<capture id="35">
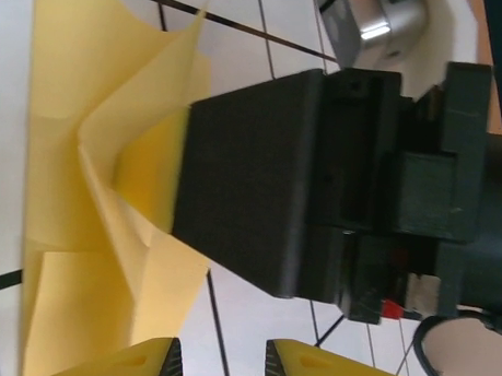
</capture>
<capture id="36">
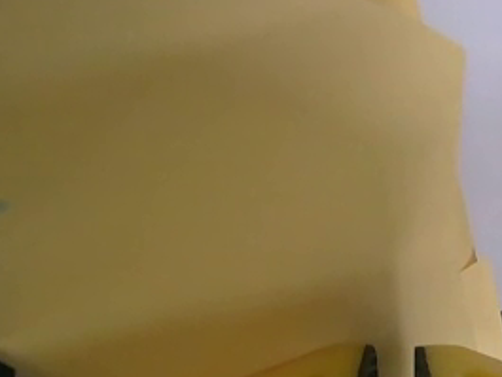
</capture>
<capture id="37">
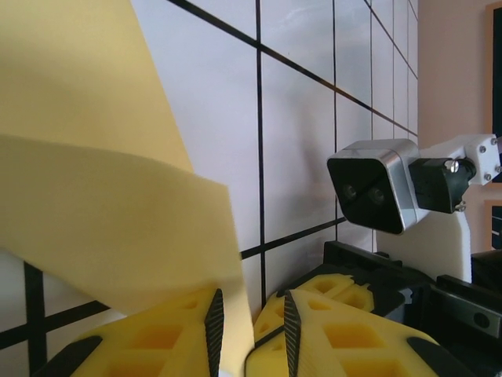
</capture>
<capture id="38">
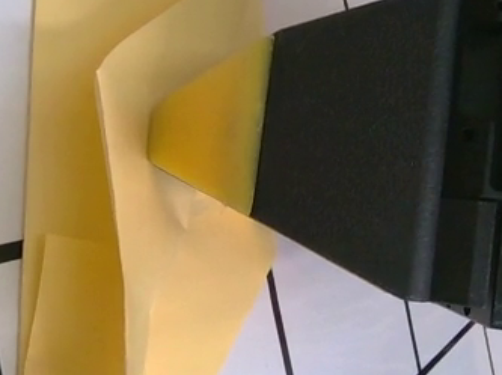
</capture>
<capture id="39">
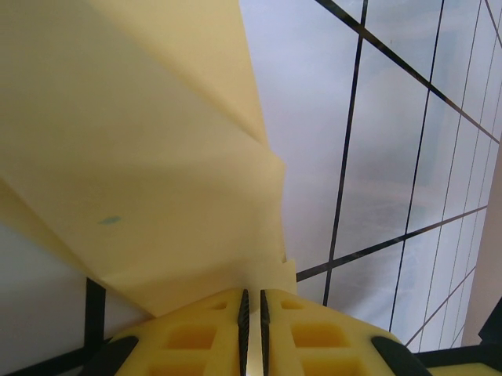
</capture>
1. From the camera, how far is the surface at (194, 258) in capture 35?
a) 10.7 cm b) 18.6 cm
b
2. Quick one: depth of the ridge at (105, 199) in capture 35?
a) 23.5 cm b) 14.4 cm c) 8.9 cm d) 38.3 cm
b
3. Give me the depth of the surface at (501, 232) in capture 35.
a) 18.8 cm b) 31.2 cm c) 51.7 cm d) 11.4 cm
d
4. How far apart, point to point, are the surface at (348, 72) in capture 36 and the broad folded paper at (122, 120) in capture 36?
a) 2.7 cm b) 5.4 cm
a
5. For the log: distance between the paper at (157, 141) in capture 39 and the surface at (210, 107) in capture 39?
1.7 cm
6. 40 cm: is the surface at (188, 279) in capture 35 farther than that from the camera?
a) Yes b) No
b
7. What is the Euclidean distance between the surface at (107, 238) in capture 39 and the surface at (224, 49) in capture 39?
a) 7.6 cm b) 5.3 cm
b
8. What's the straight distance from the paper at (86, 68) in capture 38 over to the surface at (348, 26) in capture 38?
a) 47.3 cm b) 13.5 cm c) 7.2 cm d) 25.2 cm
c
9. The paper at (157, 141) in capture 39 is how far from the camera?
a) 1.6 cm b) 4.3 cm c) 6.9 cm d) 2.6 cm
c
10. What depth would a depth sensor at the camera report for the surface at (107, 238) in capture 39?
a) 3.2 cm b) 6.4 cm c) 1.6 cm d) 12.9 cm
b
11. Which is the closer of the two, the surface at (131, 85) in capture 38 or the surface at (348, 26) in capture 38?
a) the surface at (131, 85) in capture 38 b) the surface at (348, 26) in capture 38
b
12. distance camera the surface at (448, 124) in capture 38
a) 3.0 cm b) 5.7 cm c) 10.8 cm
c
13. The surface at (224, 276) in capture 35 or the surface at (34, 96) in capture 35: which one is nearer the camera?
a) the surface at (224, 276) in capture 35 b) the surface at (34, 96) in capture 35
b
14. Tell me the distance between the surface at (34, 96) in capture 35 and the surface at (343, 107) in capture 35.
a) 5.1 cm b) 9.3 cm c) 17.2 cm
b
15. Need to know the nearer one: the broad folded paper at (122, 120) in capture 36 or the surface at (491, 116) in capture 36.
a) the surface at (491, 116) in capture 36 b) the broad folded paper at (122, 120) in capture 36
b
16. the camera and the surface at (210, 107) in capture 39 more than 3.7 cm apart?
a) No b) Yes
b
